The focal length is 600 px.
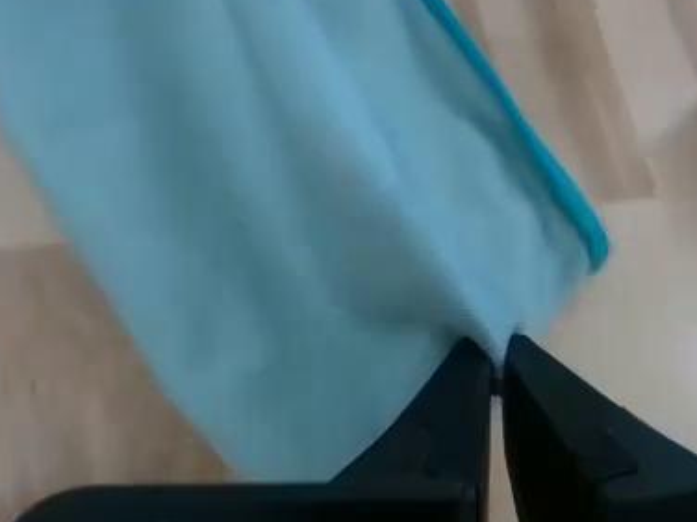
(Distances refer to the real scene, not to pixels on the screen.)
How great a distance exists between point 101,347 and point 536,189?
0.113 metres

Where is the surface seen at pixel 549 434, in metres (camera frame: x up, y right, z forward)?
(-0.021, 0.024, 0.069)

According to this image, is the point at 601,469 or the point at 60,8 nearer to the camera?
the point at 601,469

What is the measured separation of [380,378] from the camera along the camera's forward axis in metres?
0.124

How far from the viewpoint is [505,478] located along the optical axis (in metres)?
0.139

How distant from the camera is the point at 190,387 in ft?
0.424

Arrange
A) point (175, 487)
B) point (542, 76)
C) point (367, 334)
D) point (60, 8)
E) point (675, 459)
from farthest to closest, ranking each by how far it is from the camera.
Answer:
point (542, 76) → point (60, 8) → point (367, 334) → point (675, 459) → point (175, 487)

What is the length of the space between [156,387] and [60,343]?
2.2 cm

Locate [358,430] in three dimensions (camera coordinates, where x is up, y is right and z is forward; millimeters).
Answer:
(-34, 2, 123)

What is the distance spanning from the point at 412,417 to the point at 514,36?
0.487 feet

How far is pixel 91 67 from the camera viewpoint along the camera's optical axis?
14.6cm

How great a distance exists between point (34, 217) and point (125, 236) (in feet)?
0.066

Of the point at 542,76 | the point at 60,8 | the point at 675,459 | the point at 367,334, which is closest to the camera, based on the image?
the point at 675,459

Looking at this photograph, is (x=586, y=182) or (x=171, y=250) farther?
(x=586, y=182)

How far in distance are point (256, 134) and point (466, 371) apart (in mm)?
78

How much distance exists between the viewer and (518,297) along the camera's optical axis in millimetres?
149

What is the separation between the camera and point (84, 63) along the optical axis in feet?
0.479

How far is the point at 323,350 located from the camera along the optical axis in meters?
0.128

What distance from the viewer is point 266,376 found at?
0.129 meters

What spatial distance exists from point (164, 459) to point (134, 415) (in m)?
0.011

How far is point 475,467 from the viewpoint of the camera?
0.200ft

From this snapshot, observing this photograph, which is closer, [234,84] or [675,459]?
[675,459]

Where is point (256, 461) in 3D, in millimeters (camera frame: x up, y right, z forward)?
(-41, -18, 126)
